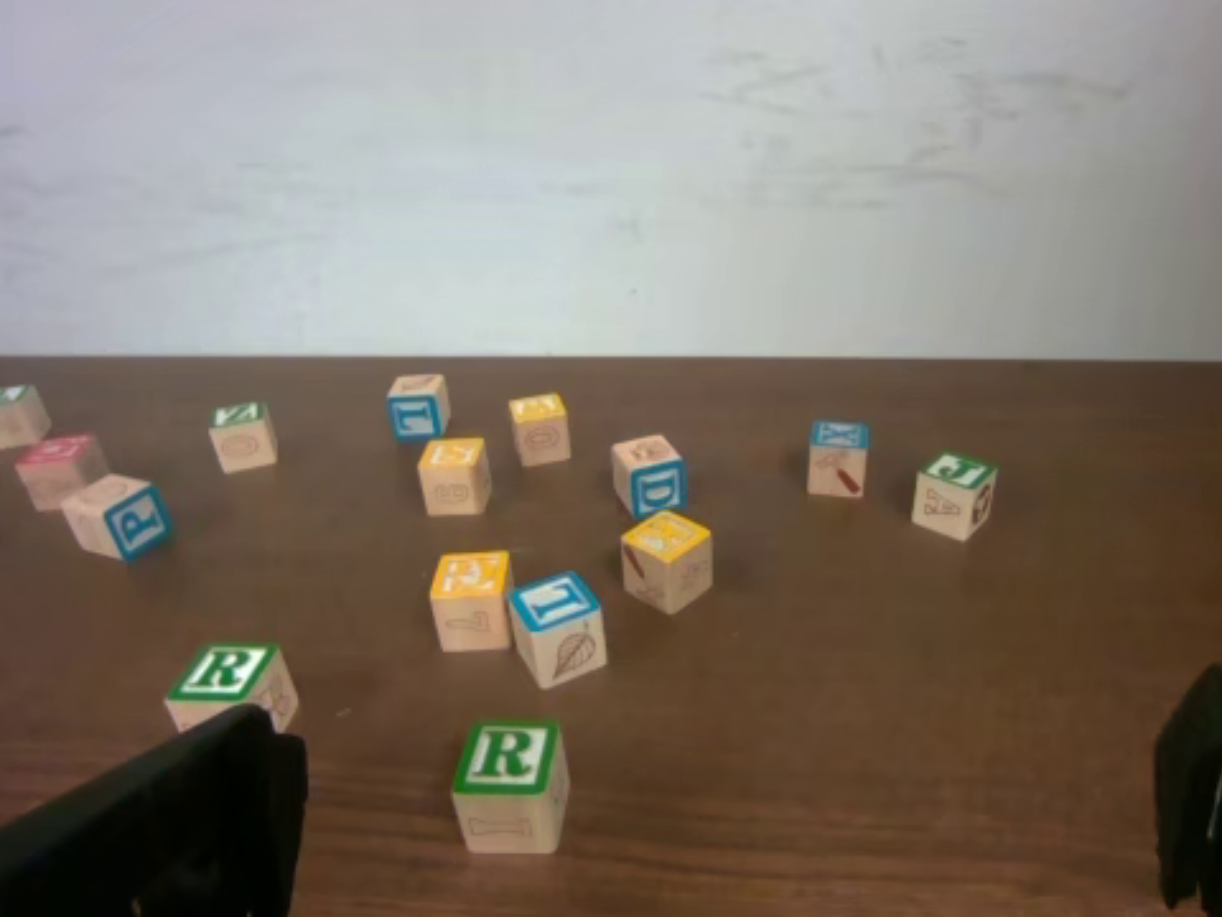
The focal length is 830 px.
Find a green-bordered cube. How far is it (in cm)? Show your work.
Pixel: (512, 762)
Opposite edges: (511, 722), (511, 852)
Size in the image = 852 - 722 = 130 px
True size: about 4.1 cm
Distance from the camera = focal length * true size / size in the image = 830 * 4.1 / 130 = 26.2 cm
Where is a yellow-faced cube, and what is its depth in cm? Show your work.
Pixel: (665, 548)
Opposite edges: (667, 513), (667, 612)
Size in the image = 612 - 513 = 99 px
True size: about 4.5 cm
Distance from the camera = focal length * true size / size in the image = 830 * 4.5 / 99 = 37.7 cm
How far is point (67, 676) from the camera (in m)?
0.348
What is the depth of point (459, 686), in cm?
33.9
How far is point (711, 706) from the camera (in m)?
0.327
